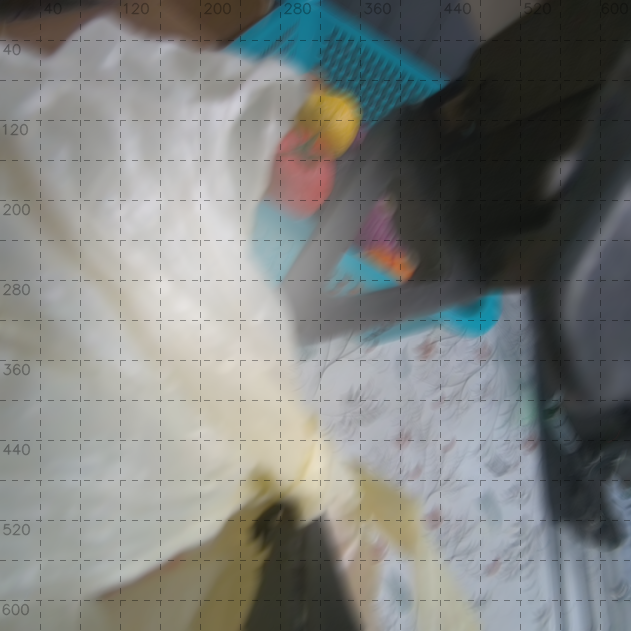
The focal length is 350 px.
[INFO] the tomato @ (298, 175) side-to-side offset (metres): right 0.005
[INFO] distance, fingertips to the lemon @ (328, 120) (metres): 0.334
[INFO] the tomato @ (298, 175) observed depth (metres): 0.317
